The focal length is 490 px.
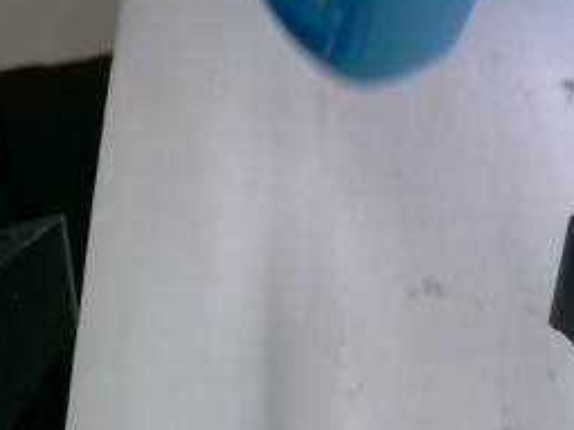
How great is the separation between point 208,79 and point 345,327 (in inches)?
6.13

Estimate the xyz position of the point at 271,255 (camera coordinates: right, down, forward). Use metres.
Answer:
(-0.008, 0.019, 0.233)

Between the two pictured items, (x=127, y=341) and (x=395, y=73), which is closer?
(x=395, y=73)

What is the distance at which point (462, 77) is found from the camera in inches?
10.85

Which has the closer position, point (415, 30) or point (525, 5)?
point (415, 30)

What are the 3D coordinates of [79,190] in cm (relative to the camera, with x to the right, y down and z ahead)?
(-16.1, -1.9, 37.2)

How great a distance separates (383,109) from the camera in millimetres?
267

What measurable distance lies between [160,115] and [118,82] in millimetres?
36

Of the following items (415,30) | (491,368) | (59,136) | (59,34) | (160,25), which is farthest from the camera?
(59,34)

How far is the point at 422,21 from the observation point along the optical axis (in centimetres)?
11.5

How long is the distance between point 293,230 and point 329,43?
0.133 m

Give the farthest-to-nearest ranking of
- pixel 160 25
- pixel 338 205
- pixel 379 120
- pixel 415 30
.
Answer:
pixel 160 25, pixel 379 120, pixel 338 205, pixel 415 30

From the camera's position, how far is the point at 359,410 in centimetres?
20.7

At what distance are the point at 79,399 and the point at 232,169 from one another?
0.417 ft

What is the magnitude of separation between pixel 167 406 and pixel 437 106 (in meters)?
0.202

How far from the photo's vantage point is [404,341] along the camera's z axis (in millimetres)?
218

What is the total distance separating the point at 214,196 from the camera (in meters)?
0.246

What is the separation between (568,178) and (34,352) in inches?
9.99

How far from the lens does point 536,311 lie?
0.733 feet

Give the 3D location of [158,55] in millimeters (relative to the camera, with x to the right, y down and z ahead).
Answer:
(-76, -94, 283)

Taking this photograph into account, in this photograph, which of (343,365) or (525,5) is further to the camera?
(525,5)

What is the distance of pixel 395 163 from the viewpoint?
25.4 centimetres

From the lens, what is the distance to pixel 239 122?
264 mm
